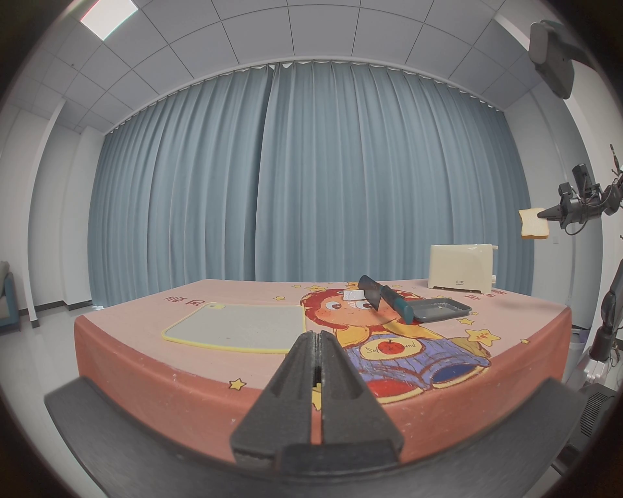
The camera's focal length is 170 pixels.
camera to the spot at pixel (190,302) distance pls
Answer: Approximately 39.1 centimeters
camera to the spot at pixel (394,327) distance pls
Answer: Approximately 27.3 centimeters
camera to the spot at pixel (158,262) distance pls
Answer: Approximately 124.3 centimeters
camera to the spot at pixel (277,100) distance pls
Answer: Approximately 118.4 centimeters
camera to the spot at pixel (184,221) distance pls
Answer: Approximately 122.8 centimeters
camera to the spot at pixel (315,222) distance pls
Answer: Approximately 116.6 centimeters
